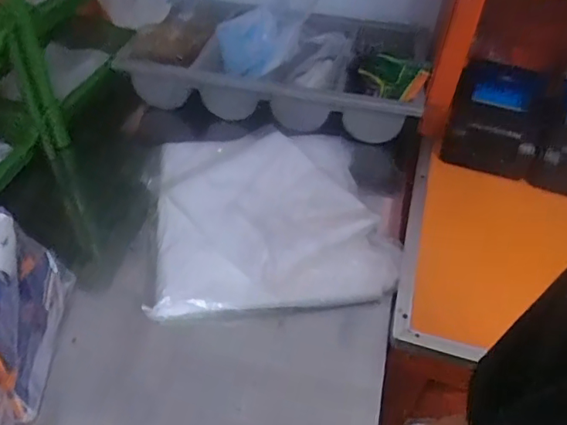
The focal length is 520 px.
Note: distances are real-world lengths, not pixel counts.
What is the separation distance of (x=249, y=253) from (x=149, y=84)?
403mm

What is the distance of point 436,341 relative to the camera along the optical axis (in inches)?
22.55

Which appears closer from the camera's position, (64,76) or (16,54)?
(16,54)

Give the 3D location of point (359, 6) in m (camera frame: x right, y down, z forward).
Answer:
(0.126, -0.340, 0.859)

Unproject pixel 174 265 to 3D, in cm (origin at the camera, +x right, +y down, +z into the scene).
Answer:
(-13.3, 6.5, 63.9)

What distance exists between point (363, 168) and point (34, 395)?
583mm

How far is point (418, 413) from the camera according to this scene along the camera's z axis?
567 mm

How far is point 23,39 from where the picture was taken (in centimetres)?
72.3

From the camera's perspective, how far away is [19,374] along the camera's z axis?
0.498 metres

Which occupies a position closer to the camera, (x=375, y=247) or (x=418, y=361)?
(x=418, y=361)

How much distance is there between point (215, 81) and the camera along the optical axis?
825 millimetres

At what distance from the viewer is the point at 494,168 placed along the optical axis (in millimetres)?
820

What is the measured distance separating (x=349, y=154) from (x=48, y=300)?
1.658ft

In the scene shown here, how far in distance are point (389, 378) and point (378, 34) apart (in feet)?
2.249

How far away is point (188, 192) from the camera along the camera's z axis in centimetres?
72.5

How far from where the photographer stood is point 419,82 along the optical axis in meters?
0.719

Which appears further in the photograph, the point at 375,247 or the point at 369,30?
the point at 369,30

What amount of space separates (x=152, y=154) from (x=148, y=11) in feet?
1.415

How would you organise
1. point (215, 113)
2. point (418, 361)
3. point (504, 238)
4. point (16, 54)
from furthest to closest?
1. point (215, 113)
2. point (504, 238)
3. point (16, 54)
4. point (418, 361)

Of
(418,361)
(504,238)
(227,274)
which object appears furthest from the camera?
(504,238)

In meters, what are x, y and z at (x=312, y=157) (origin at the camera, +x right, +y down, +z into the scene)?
(0.045, -0.087, 0.814)

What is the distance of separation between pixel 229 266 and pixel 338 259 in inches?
5.49

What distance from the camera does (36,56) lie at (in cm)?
74.5
